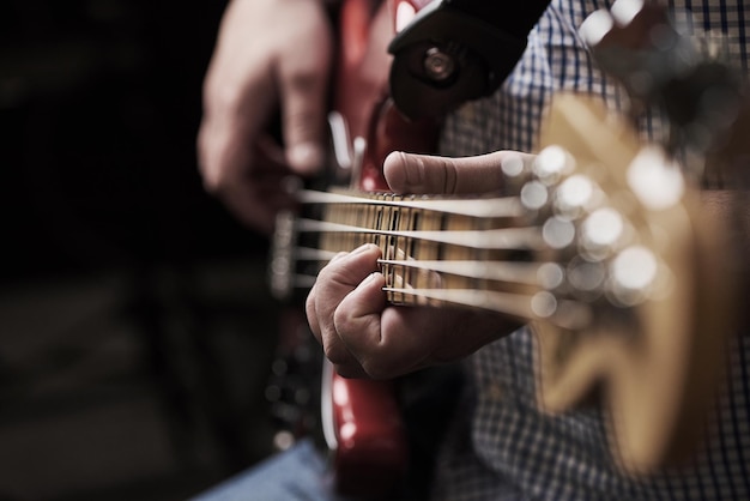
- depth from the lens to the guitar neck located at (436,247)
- 36.9 inches
